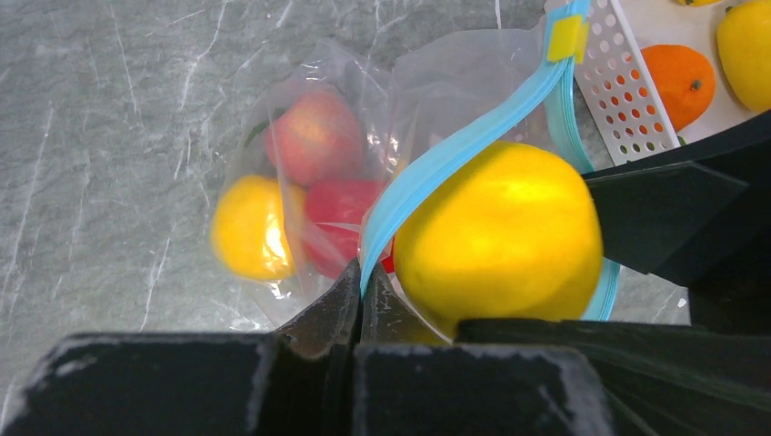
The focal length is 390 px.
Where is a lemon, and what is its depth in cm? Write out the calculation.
Pixel: (250, 244)
Edges: (238, 180), (257, 279)
Size in the image = sqrt((257 - 238)^2 + (279 - 180)^2) = 101 px
Real size ≈ 6.9 cm
Depth = focal length * real size / size in the image = 390 * 6.9 / 101 = 26.6 cm
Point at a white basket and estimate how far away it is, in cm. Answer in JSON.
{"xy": [614, 79], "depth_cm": 31.4}
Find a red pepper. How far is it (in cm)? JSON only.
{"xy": [341, 199], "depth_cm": 26.5}
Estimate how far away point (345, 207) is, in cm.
26.1
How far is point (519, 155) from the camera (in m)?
0.126
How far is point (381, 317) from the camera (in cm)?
8.9
